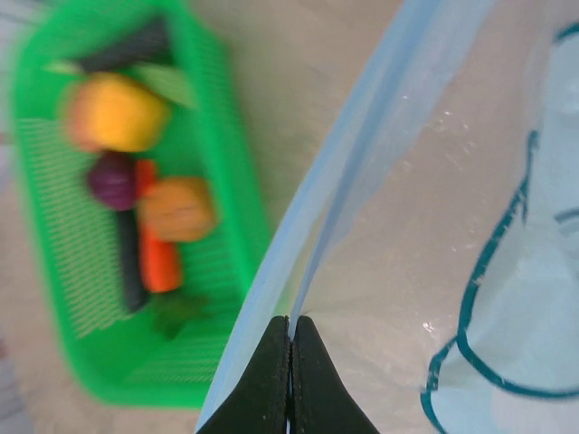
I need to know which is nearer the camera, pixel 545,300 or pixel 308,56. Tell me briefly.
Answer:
Going with pixel 545,300.
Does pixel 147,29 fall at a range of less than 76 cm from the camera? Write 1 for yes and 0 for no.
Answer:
1
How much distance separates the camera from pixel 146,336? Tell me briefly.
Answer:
Maybe 41.9 cm.
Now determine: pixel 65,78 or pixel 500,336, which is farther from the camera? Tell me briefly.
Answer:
It's pixel 65,78.
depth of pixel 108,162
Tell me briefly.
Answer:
I'd estimate 37.7 cm.
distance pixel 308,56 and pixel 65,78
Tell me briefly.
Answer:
Estimated: 26.5 cm.
